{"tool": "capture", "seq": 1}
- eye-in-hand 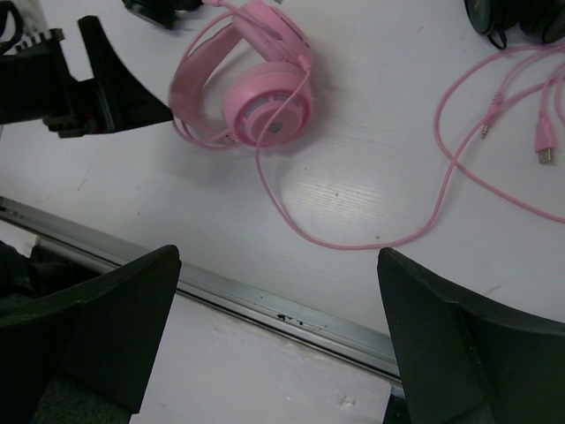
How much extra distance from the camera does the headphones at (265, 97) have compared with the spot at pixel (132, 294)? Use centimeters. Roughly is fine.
25 centimetres, approximately.
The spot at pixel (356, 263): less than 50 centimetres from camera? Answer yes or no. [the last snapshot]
yes
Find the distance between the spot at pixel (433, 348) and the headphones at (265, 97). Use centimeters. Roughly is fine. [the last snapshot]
Around 31 centimetres, point to point.
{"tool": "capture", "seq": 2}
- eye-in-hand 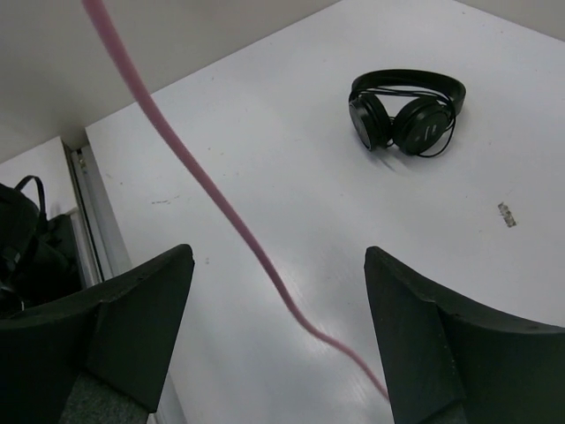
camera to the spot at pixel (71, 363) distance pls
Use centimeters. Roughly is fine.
7 centimetres.
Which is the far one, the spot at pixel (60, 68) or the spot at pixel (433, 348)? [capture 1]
Probably the spot at pixel (60, 68).
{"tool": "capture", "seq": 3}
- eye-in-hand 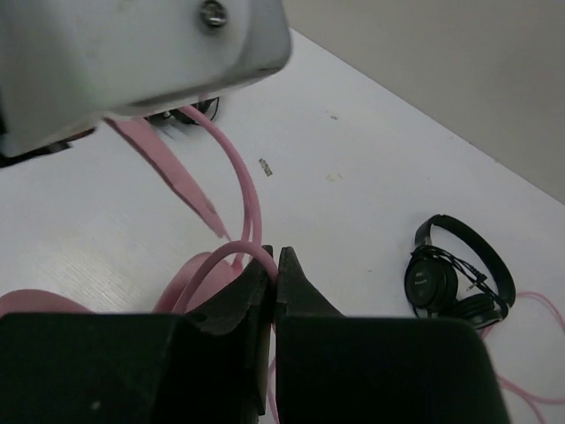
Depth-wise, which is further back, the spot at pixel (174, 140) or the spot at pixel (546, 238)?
The spot at pixel (546, 238), I'd say.
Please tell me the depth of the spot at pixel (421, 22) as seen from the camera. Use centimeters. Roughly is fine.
55 centimetres, roughly.
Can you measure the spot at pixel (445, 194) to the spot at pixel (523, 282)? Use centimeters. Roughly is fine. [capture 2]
Around 12 centimetres, point to point.
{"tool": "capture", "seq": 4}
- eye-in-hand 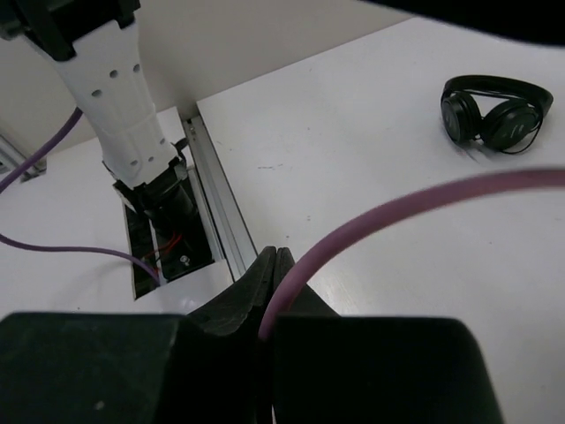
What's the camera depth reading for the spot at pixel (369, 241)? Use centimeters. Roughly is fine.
Its depth is about 44 centimetres.
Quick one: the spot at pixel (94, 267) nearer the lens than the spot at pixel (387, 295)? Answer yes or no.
no
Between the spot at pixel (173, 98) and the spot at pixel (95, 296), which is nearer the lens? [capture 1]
I'd say the spot at pixel (95, 296).
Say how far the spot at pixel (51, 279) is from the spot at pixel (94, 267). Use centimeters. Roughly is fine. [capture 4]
Roughly 7 centimetres.
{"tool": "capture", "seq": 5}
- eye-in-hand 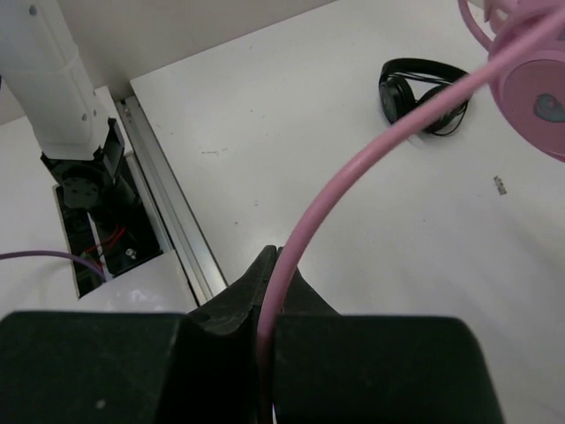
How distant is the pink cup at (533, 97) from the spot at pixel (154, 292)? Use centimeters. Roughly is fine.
Looks like 41 centimetres.
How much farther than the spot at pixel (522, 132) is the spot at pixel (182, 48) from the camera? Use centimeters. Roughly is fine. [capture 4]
by 16 centimetres
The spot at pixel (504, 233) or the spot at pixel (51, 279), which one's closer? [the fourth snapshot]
That would be the spot at pixel (504, 233).
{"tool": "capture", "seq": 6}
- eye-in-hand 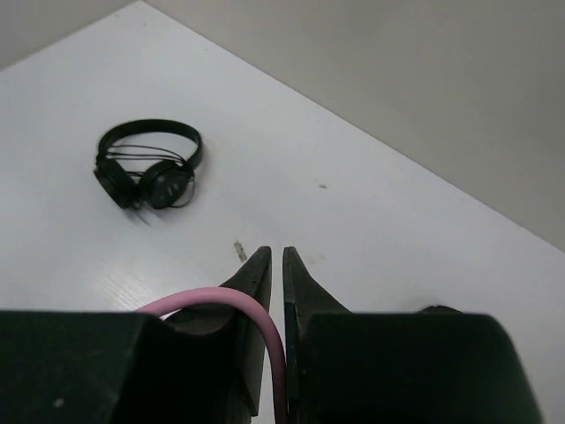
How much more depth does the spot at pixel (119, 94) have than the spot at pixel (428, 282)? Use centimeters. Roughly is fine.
The spot at pixel (119, 94) is 11 centimetres farther back.
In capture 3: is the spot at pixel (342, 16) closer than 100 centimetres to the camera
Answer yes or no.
yes
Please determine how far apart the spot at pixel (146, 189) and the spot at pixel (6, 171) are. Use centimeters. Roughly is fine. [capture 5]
Just about 25 centimetres.
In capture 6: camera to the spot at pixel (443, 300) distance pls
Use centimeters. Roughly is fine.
I'd say 48 centimetres.
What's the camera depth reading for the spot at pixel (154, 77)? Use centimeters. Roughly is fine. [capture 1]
54 centimetres from the camera.
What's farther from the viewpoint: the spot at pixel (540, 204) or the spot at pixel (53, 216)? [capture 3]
The spot at pixel (540, 204) lies farther out.
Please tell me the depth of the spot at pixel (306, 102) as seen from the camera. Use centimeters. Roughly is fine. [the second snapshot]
Estimated at 54 centimetres.
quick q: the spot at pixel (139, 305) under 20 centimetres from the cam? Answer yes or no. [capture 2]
yes
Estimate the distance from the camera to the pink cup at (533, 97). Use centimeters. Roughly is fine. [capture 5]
It's about 18 centimetres away.
